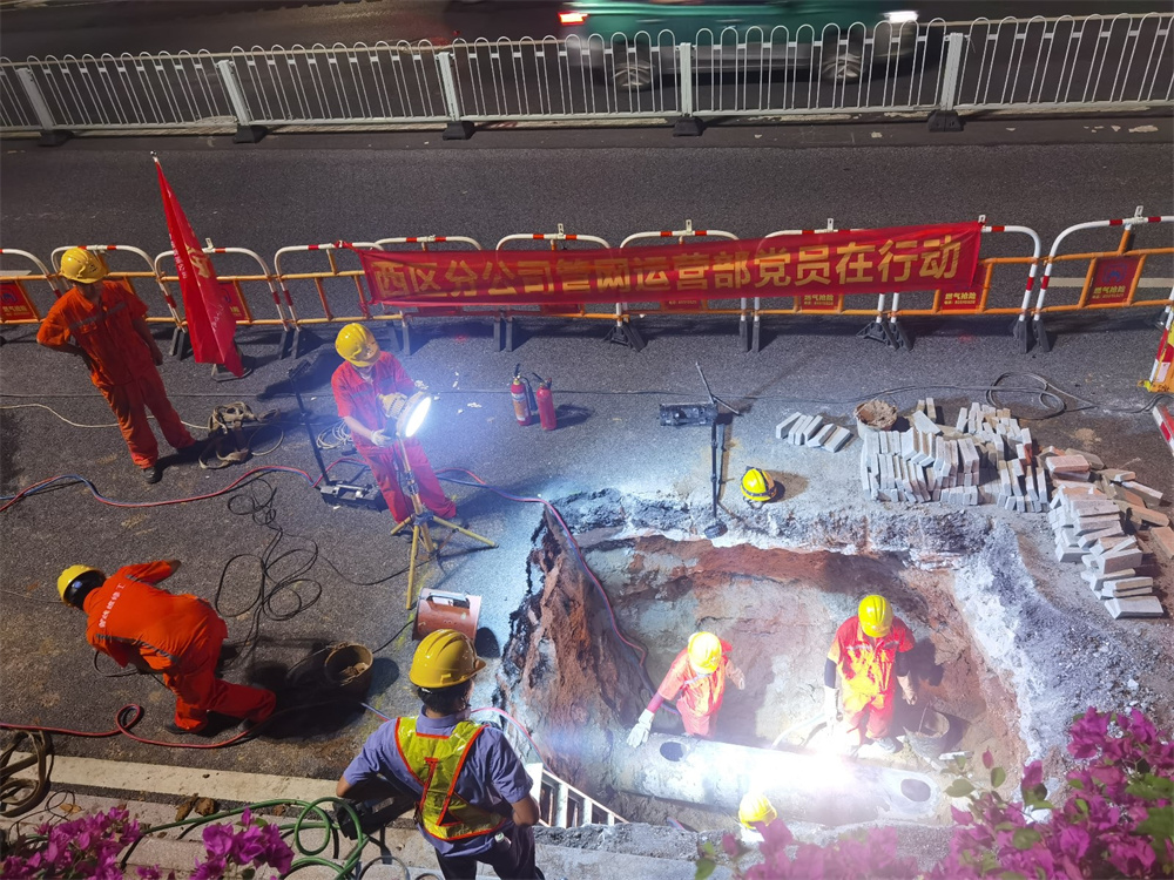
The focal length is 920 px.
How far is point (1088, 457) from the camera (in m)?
5.95
